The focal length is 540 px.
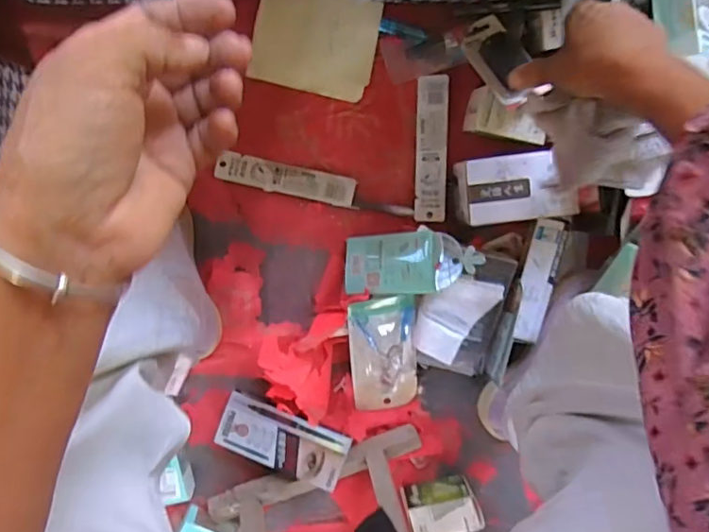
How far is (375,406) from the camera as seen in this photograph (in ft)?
2.309

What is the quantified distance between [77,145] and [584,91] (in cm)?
37.8

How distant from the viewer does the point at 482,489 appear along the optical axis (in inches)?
28.85

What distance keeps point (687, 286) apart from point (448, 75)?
0.419 metres

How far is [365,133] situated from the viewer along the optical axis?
2.130ft

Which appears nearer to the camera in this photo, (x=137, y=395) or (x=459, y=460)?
(x=137, y=395)

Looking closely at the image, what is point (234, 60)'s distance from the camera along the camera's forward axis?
0.700 ft

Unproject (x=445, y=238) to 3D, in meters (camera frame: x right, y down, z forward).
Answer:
(0.102, -0.032, 0.629)

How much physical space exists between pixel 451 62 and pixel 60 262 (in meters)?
0.542

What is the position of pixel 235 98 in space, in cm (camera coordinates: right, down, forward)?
(-4.8, -6.8, 21.4)

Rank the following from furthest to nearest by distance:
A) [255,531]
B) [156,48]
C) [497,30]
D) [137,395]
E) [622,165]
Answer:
[255,531], [497,30], [622,165], [137,395], [156,48]

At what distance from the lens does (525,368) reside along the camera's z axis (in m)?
0.647

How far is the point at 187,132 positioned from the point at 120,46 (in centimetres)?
6.0

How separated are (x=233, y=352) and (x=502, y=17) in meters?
0.506

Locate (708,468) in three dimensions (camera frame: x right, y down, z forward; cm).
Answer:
(14.7, 8.5, 24.0)

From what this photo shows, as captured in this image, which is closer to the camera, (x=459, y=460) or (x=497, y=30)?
(x=497, y=30)

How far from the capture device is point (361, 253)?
65.0cm

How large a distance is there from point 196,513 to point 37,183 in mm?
658

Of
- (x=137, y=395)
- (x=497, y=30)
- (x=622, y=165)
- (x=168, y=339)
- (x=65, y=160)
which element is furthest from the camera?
(x=497, y=30)

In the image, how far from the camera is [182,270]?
586mm

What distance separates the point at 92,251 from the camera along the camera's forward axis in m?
0.181

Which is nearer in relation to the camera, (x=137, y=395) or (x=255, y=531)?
(x=137, y=395)

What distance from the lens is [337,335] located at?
66.5cm
